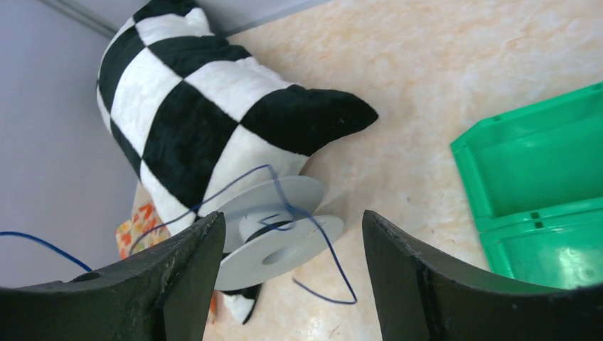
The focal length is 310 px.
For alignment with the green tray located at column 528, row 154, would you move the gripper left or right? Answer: right
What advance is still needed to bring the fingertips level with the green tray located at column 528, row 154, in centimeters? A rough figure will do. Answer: approximately 19 cm
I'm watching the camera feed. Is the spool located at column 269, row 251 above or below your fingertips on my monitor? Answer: below
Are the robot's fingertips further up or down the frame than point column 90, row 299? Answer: up
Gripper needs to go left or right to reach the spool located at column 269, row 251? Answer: left
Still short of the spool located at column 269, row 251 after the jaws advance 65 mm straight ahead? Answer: yes
